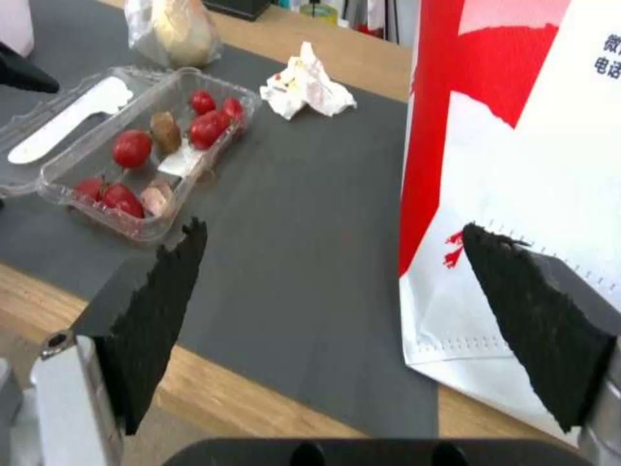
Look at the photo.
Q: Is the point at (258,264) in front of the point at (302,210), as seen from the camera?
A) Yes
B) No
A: A) Yes
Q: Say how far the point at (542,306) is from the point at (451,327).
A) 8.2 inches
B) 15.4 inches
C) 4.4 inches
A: C) 4.4 inches
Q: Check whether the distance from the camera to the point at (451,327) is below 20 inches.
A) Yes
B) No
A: A) Yes
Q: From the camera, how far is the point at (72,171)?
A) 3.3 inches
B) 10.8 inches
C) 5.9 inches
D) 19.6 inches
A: B) 10.8 inches
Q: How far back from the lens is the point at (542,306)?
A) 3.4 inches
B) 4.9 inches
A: A) 3.4 inches
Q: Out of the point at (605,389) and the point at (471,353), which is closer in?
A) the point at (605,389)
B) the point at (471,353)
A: A) the point at (605,389)
